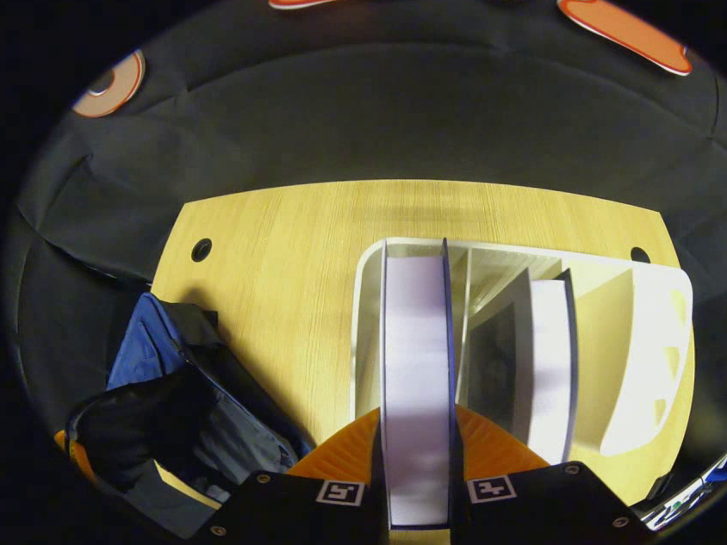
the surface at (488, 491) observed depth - 5.0 cm
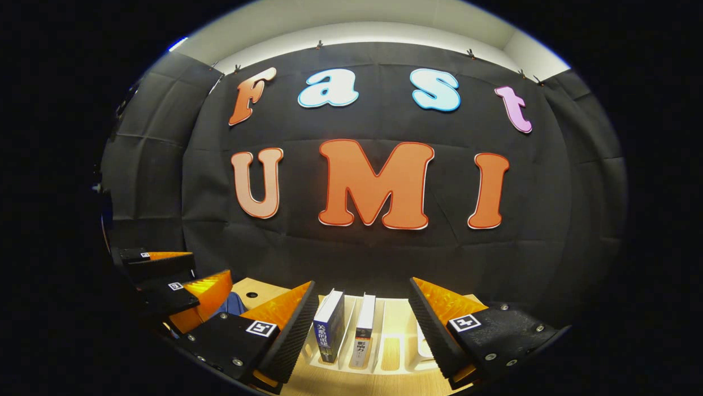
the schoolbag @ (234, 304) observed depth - 37.2 cm
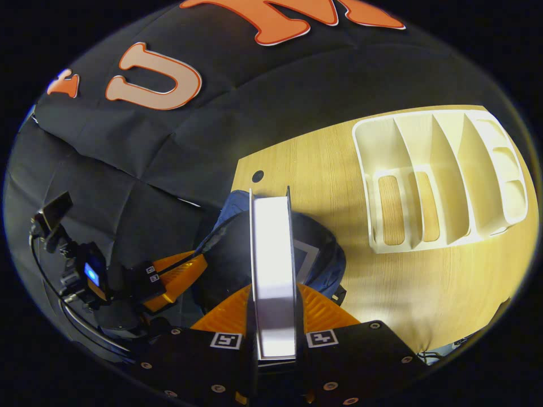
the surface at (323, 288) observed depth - 35.8 cm
